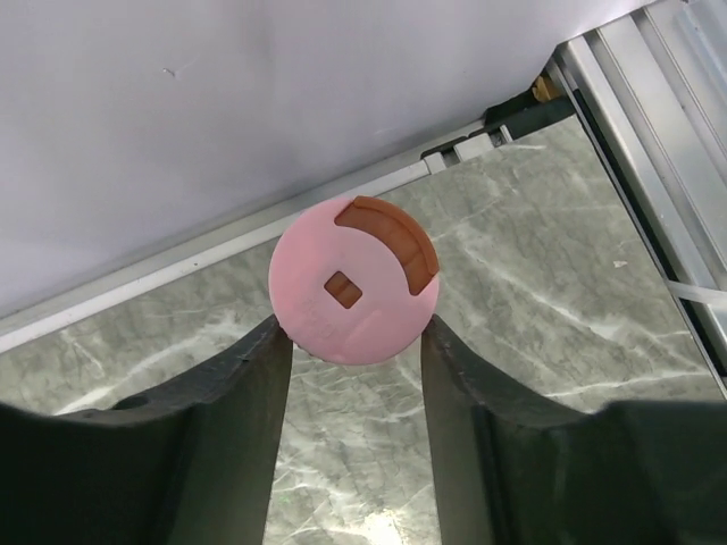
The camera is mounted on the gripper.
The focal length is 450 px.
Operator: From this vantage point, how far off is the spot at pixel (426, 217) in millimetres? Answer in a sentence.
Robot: The depth is 233 mm.
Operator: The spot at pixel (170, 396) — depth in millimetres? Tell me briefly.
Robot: Around 79 mm.
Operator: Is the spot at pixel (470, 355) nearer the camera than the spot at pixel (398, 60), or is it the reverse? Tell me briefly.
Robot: Going with the spot at pixel (470, 355).
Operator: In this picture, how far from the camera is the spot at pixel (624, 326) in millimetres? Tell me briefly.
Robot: 223 mm, roughly.
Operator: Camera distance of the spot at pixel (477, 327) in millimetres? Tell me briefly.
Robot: Around 224 mm.
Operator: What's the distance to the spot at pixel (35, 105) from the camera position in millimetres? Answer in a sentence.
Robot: The spot at pixel (35, 105) sits about 130 mm away.
